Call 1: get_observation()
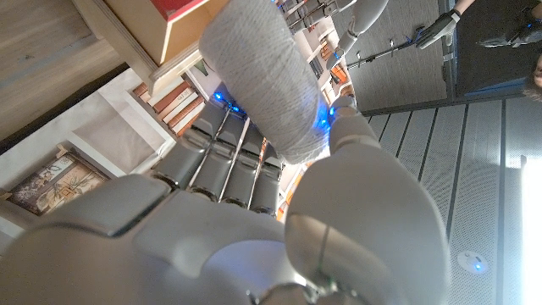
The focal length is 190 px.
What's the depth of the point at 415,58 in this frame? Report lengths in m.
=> 1.675
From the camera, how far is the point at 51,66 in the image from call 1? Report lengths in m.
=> 0.285
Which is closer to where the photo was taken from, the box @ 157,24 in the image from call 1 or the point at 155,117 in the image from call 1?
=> box @ 157,24 in the image from call 1
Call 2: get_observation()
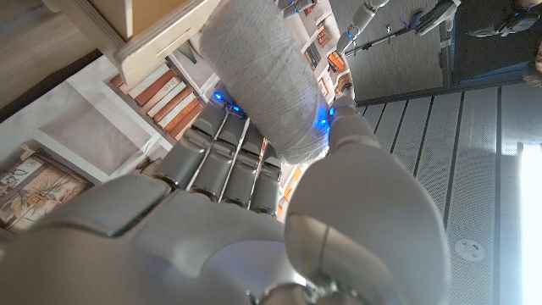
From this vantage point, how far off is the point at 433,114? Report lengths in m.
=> 1.659
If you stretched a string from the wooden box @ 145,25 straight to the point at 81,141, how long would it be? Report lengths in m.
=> 0.387
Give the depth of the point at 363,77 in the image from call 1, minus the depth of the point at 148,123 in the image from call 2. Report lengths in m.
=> 1.571
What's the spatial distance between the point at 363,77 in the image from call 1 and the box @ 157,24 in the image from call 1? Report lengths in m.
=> 2.328
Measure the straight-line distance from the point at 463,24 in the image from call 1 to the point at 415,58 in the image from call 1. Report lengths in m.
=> 0.335
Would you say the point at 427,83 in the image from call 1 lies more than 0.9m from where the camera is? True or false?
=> true
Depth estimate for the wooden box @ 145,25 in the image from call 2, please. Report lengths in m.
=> 0.175
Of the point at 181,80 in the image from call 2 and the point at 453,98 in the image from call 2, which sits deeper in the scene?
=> point at 453,98 in the image from call 2
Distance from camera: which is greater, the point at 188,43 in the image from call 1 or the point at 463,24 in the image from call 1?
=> point at 463,24 in the image from call 1
